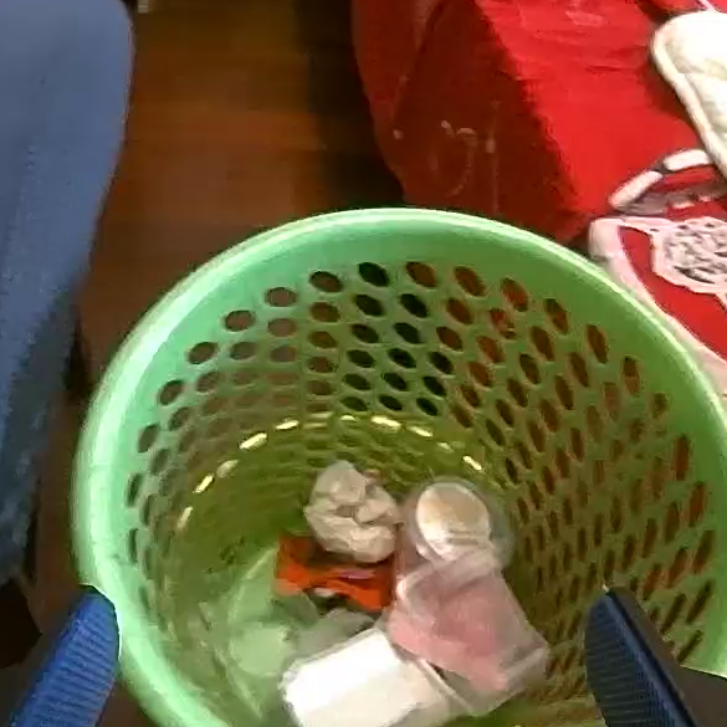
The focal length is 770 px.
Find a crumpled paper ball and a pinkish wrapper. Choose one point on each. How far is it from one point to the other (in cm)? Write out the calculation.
Crumpled paper ball: at (347, 508), depth ~ 46.0 cm
Pinkish wrapper: at (457, 629), depth ~ 40.5 cm
Difference in the image plane ~ 8.6 cm
Depth difference = 46.0 - 40.5 = 5.5 cm
Straight-line distance = sqrt(difference in the image plane**2 + depth difference**2) = sqrt(8.6**2 + 5.5**2) = 10.2 cm
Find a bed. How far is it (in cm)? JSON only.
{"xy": [595, 5], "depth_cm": 53.9}
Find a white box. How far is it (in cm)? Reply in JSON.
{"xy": [354, 697], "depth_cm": 35.3}
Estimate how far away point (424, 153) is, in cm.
69.9
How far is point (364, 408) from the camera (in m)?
0.445
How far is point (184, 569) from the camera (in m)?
0.426
